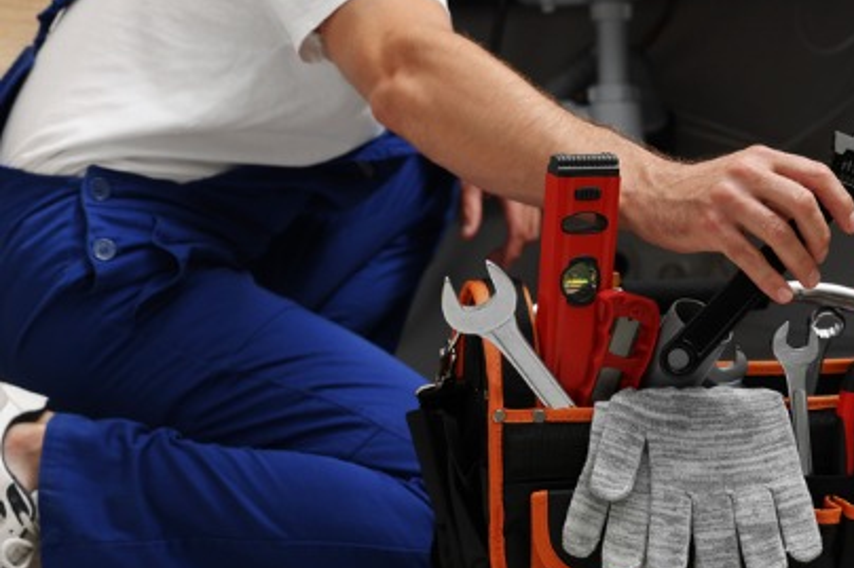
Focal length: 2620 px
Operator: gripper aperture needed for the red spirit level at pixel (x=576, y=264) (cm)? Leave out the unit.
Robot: 5.0
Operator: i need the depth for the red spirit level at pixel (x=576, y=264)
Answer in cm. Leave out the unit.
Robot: 180.4
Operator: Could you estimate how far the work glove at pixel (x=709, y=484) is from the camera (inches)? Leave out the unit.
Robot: 71.7
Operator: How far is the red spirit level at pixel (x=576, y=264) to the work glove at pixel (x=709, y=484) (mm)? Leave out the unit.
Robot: 179
